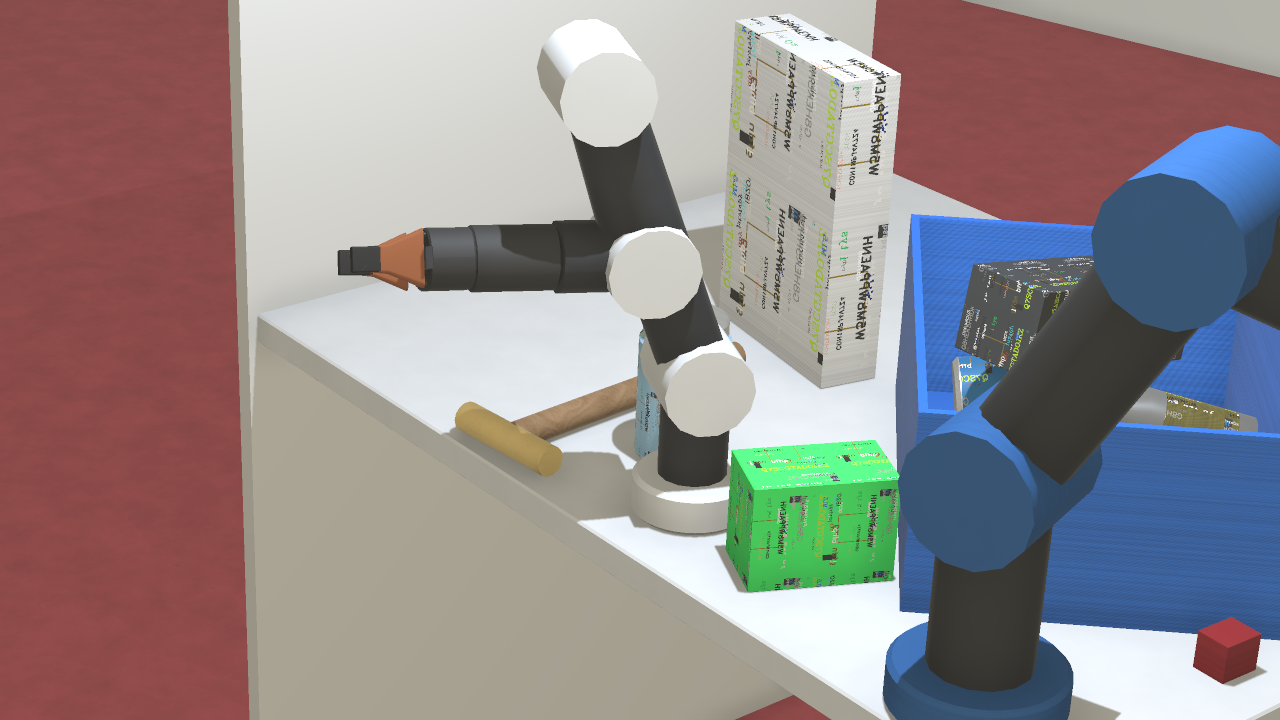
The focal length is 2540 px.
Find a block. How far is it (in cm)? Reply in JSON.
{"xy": [1227, 650], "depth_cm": 185.5}
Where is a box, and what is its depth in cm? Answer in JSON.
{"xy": [808, 197], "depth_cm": 225.9}
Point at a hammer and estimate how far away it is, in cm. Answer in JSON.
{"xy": [547, 424], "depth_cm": 216.7}
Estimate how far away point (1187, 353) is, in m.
2.260
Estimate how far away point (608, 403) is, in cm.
221.1
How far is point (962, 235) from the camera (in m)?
2.231
